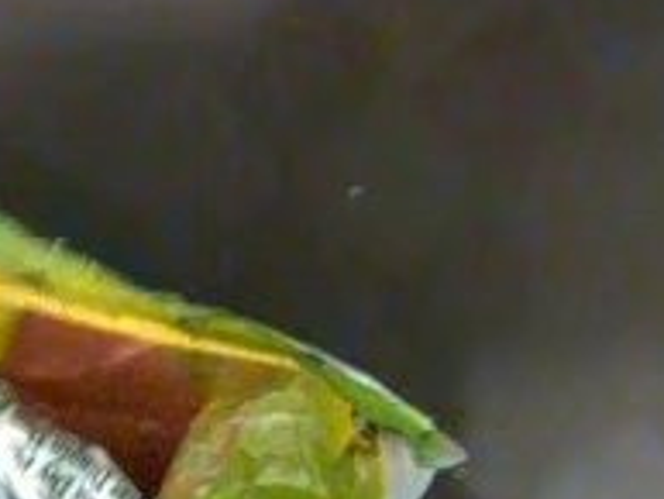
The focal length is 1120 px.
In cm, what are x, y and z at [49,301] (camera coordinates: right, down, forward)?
(-2.4, 0.4, 9.2)

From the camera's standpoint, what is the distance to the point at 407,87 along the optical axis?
0.100 metres

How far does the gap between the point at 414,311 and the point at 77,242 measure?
31 mm

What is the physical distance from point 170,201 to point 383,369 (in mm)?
25

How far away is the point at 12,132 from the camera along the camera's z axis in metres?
0.095

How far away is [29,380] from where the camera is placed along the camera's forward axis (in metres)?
0.094

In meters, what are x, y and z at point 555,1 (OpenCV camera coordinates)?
(0.019, -0.022, 0.101)

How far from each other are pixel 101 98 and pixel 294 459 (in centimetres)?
3.5

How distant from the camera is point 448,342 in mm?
105

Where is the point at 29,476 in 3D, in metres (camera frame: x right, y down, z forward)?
(-0.026, 0.020, 0.094)

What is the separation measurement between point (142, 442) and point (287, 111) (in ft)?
0.103

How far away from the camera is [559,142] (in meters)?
0.103

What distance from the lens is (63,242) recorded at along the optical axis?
0.320 feet

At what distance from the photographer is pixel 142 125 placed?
0.097m

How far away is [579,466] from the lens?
0.358ft

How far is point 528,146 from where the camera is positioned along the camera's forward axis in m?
0.103
